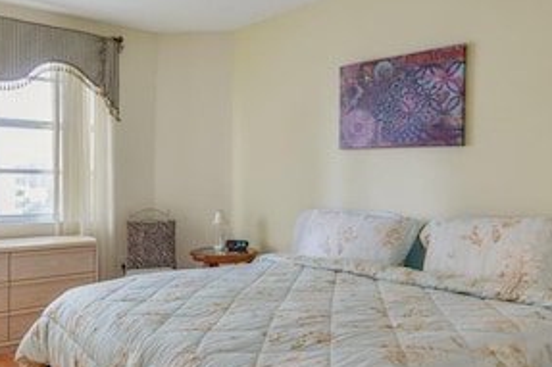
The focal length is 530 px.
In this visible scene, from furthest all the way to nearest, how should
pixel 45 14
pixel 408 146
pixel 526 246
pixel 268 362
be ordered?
pixel 45 14 > pixel 408 146 > pixel 526 246 > pixel 268 362

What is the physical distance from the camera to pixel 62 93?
395 centimetres

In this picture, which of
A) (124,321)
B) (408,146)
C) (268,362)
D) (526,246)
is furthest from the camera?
(408,146)

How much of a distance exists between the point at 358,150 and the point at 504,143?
0.89m

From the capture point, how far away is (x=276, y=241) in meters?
4.07

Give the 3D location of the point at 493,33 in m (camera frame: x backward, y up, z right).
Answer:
(-2.98, 0.78, 1.12)

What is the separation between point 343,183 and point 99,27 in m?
2.30

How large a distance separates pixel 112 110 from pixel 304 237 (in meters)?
1.88

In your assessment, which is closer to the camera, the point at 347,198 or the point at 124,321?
the point at 124,321

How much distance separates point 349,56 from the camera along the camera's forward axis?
11.9 ft

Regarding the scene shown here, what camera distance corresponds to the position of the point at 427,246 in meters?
2.91

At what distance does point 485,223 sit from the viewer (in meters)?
2.70

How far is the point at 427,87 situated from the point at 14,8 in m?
2.89

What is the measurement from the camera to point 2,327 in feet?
10.6

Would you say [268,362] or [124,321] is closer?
[268,362]

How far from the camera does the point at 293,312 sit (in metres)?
2.00

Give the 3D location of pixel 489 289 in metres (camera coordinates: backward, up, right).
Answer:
(-2.31, -0.45, 0.88)

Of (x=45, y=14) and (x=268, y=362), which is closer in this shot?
(x=268, y=362)

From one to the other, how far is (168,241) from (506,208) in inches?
97.0

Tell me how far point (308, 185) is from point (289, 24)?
1.23m

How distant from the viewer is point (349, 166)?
3586 mm

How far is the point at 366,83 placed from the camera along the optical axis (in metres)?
3.47

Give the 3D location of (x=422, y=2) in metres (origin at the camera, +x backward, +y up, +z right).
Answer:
(-3.28, 1.04, 0.83)
